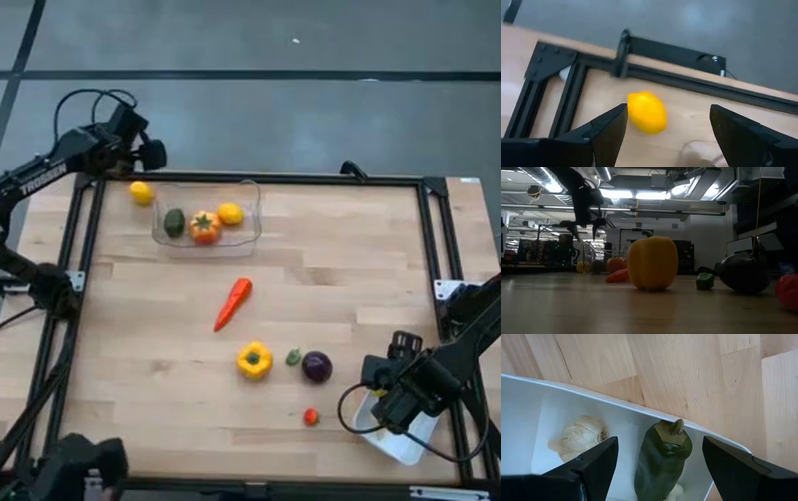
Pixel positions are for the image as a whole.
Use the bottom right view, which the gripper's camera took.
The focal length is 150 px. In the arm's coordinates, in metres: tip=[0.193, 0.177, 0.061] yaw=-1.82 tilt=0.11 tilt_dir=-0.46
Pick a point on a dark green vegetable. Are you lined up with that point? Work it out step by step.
Dark green vegetable: at (663, 459)
Going straight down, the gripper lands at: (663, 443)
Offset right in the image ≈ 0.001 m
Offset up in the image ≈ -0.014 m
Image right, in the arm's axes = (cos(yaw), sin(yaw)) = (cos(-1.82), sin(-1.82)) = (-0.247, -0.969)
Image up, in the arm's axes = (-sin(yaw), cos(yaw)) = (0.969, -0.247)
Move = offset right × image right + offset up × image up = 0.001 × (-0.247, -0.969) + (-0.014) × (0.969, -0.247) = (-0.014, 0.002) m
Goal = tip + move = (0.193, 0.177) + (-0.014, 0.002) = (0.179, 0.179) m
Length of the move = √((-0.014)² + 0.002²) = 0.014 m
Lined up (within 0.02 m)? 0.014 < 0.02, so yes
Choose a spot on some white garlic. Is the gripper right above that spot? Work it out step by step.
White garlic: at (577, 439)
Going straight down, the gripper lands at: (663, 443)
Offset right in the image ≈ -0.069 m
Offset up in the image ≈ -0.002 m
Image right, in the arm's axes = (cos(yaw), sin(yaw)) = (cos(-1.82), sin(-1.82)) = (-0.247, -0.969)
Image up, in the arm's axes = (-sin(yaw), cos(yaw)) = (0.969, -0.247)
Move = offset right × image right + offset up × image up = -0.069 × (-0.247, -0.969) + (-0.002) × (0.969, -0.247) = (0.015, 0.067) m
Goal = tip + move = (0.193, 0.177) + (0.015, 0.067) = (0.208, 0.244) m
Length of the move = √(0.015² + 0.067²) = 0.069 m
Lined up (within 0.02 m)? 0.069 ≥ 0.02, so no
